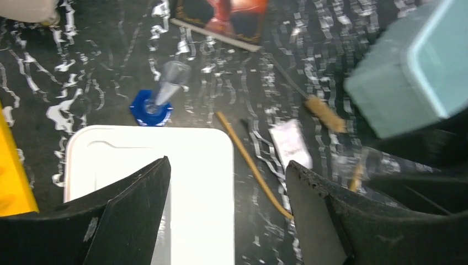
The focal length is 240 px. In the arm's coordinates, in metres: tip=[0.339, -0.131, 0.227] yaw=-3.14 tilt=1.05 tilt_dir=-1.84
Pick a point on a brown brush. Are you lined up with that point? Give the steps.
Brown brush: pixel (335, 123)
Where the gripper would land if it went straight down: (165, 162)
Error right in the image ≈ 0.306 m
Error up in the image ≈ 0.073 m
Image right, in the arm's axes = (cos(yaw), sin(yaw)) = (cos(-3.14), sin(-3.14)) = (-1.000, -0.002)
Image up, in the arm's axes = (-sin(yaw), cos(yaw)) = (0.002, -1.000)
Move = error right × image right + error up × image up = 0.306 × (-1.000, -0.002) + 0.073 × (0.002, -1.000) = (-0.306, -0.074) m
Target = tip + move = (0.339, -0.131) + (-0.306, -0.074) = (0.033, -0.205) m
Length of the move = √((-0.306)² + (-0.074)²) = 0.315 m
Lined up (within 0.02 m)? 0.315 ≥ 0.02, so no
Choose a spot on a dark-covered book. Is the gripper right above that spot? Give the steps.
Dark-covered book: pixel (228, 19)
Where the gripper would land if it went straight down: (165, 162)
Error right in the image ≈ 0.087 m
Error up in the image ≈ 0.228 m
Image right, in the arm's axes = (cos(yaw), sin(yaw)) = (cos(-3.14), sin(-3.14)) = (-1.000, -0.002)
Image up, in the arm's axes = (-sin(yaw), cos(yaw)) = (0.002, -1.000)
Move = error right × image right + error up × image up = 0.087 × (-1.000, -0.002) + 0.228 × (0.002, -1.000) = (-0.087, -0.228) m
Target = tip + move = (0.339, -0.131) + (-0.087, -0.228) = (0.252, -0.359) m
Length of the move = √((-0.087)² + (-0.228)²) = 0.244 m
Lined up (within 0.02 m)? 0.244 ≥ 0.02, so no
